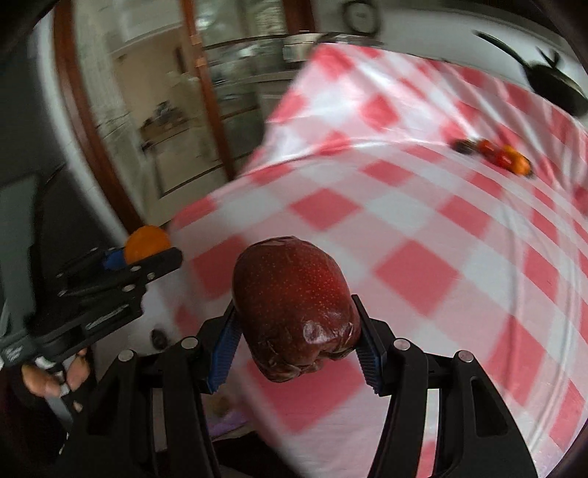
Find the depth of the spot at pixel (388, 230). Reply in plain English. Roughly 0.192 m.
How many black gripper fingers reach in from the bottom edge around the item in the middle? Two
Depth check: which is nearer the camera, the spot at pixel (292, 385) or the spot at pixel (353, 217)? Reply in plain English. Going with the spot at pixel (292, 385).
How far away from the viewer does the dark red apple @ (294, 305) sit? Reply in plain English. The camera is 0.079 m from the dark red apple @ (294, 305).
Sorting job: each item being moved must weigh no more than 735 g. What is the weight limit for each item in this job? 735 g
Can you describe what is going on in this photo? A black gripper is holding a dark red apple in front of a table with a red-and-white checked cloth. A few small, round, brightly coloured things sit blurred at the far end of the table. Another black device is on the left, with an orange round object near it.
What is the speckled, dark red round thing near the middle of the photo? An apple
